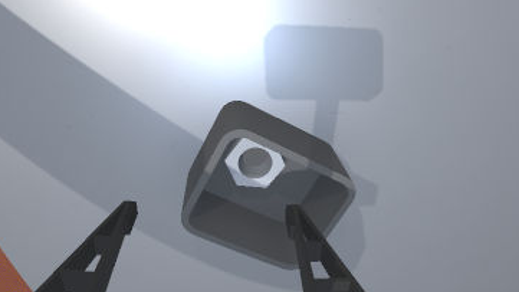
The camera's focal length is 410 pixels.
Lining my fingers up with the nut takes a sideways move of 2.0 centimeters to the right.
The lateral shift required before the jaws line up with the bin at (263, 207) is 3.4 centimeters to the right.
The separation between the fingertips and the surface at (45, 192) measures 21.5 centimeters.
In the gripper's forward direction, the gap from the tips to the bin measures 13.4 centimeters.
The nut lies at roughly 30.9 centimeters from the camera.
